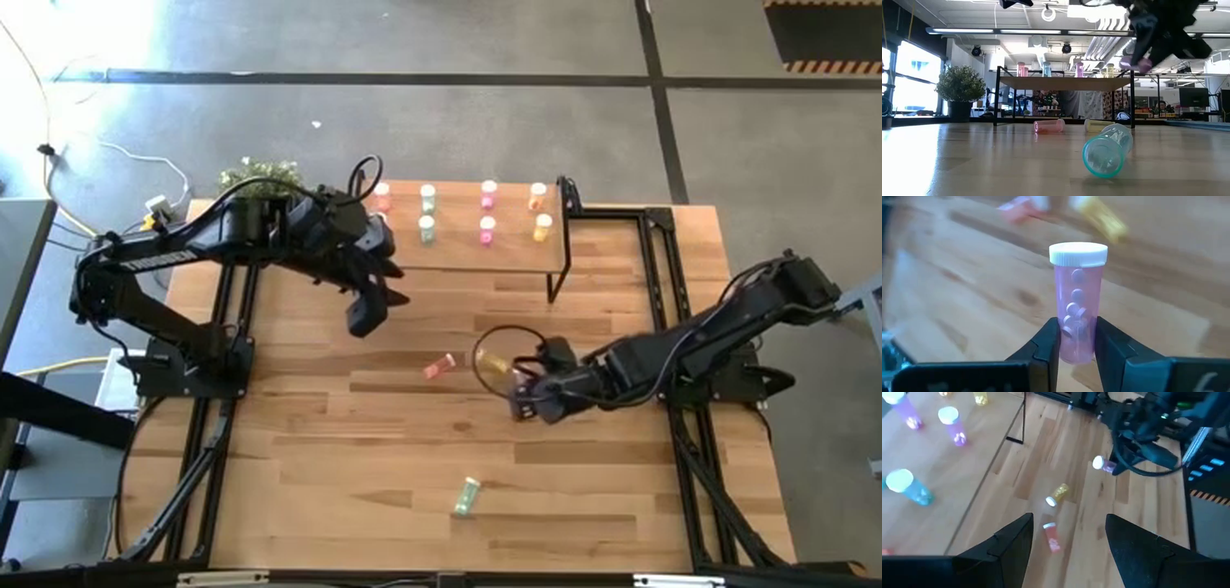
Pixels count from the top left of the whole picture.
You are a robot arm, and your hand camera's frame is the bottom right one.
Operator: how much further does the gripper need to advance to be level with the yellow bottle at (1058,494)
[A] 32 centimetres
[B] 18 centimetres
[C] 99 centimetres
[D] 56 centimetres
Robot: A
